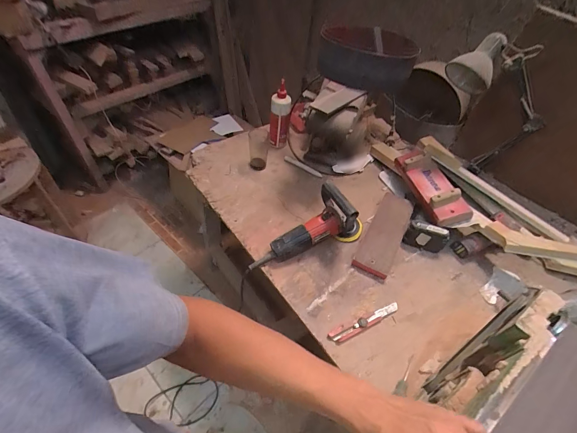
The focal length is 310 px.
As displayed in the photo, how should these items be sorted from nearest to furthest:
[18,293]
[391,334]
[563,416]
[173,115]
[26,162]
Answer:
[18,293], [563,416], [391,334], [26,162], [173,115]

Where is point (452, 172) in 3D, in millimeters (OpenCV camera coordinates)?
(519, -140, 981)

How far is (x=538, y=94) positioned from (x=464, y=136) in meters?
0.260

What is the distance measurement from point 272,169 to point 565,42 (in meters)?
0.820

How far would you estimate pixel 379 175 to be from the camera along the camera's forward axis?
3.486ft

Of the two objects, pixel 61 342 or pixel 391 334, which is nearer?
pixel 61 342

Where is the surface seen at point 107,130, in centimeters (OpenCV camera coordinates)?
(-91.5, -43.5, 156.5)

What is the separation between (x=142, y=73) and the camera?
1625mm

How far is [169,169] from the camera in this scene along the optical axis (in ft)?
5.470

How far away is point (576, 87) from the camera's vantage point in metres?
0.799

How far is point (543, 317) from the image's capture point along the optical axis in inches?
18.70

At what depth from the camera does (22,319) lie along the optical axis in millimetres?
175

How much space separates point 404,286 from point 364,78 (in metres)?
0.639

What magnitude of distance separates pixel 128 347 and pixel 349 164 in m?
0.932

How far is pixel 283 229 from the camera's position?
896 millimetres

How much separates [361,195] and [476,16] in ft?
2.372

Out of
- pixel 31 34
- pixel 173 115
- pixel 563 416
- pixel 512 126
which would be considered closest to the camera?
pixel 563 416

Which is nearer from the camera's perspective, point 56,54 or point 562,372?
point 562,372

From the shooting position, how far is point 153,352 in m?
0.293

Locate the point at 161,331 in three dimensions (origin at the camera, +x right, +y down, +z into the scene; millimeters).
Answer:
(-120, 109, 292)

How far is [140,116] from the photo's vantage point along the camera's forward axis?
5.750 ft

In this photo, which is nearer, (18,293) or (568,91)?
(18,293)

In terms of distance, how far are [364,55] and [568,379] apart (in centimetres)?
81.4
